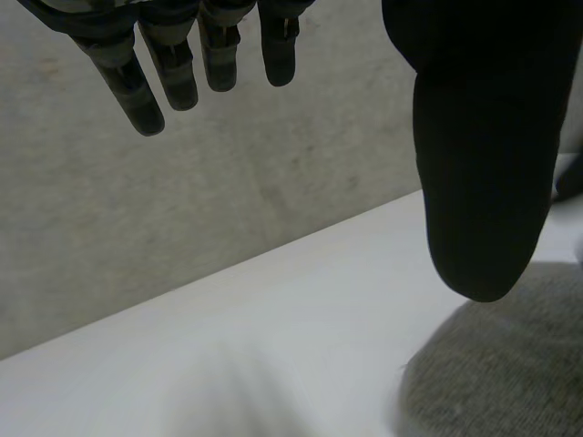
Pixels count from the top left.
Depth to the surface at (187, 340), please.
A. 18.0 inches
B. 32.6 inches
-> A.
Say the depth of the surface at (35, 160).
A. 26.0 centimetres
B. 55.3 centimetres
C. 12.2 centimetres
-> B.
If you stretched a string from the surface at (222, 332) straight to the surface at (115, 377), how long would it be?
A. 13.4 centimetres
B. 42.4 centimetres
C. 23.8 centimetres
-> A.
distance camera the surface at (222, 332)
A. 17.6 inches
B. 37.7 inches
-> A.
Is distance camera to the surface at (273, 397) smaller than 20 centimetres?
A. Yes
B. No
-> B.
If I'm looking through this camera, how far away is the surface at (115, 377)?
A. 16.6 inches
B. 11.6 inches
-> A.
